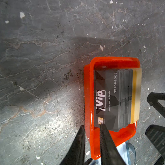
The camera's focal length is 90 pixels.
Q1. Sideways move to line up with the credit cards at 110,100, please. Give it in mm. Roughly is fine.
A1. right by 26 mm

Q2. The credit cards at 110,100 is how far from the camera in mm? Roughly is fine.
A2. 136 mm

